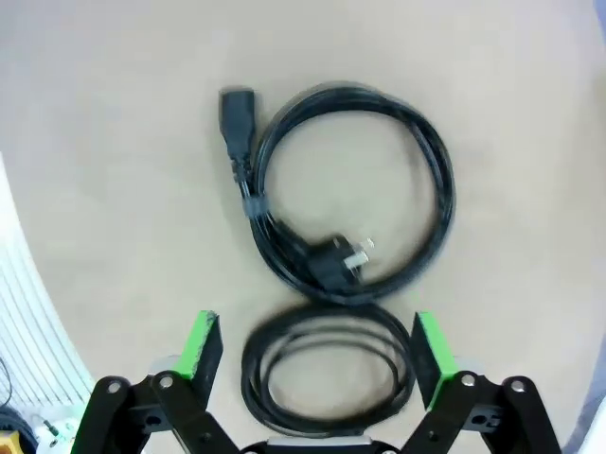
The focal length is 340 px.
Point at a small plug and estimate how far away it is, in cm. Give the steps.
Location: (335, 262)
Edges: (335, 289), (342, 236)
Apparent span = √((342 - 335)² + (289 - 236)²) = 53 px
Physical span ≈ 3.7 cm
Depth = focal length · physical span / apparent span = 340 · 3.7 / 53 = 23.7 cm
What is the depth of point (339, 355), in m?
0.275
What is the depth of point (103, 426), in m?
0.069
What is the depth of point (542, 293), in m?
0.280
